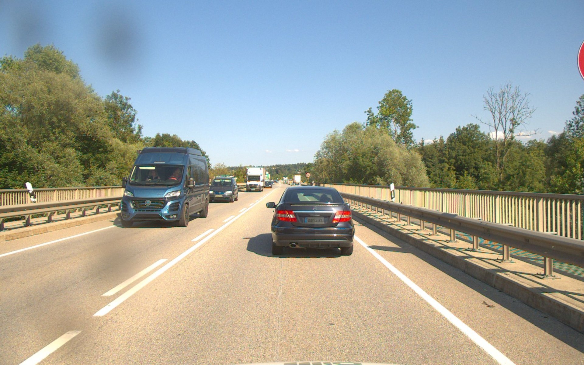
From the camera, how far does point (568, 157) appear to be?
101 feet

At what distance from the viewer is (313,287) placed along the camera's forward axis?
23.4 feet

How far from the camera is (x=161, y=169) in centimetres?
1936

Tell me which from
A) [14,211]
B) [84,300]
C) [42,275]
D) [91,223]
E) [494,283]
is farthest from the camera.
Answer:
[91,223]

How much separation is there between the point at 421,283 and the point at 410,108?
7272 centimetres

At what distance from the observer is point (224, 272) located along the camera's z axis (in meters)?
8.19

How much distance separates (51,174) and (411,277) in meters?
39.4

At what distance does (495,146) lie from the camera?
258 ft

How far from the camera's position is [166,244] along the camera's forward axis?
1172cm

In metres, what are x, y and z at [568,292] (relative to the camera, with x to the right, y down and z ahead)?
(3.27, 1.29, 5.91)

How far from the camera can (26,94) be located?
39266mm

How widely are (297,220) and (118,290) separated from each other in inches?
136

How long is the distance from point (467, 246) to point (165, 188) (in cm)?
994

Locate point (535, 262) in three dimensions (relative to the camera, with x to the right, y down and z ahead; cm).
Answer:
(386, 128, 794)

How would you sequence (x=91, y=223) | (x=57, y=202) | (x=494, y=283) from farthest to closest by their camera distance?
(x=91, y=223) > (x=57, y=202) > (x=494, y=283)

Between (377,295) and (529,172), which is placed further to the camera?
(529,172)

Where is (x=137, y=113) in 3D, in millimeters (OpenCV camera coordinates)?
(-22452, -8831, 69118)

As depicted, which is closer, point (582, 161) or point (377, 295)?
point (377, 295)

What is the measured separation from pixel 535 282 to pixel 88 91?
145 ft

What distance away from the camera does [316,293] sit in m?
6.78

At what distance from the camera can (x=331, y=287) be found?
7.02m

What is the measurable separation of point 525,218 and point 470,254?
1.79 metres

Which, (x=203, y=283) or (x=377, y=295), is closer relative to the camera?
(x=377, y=295)
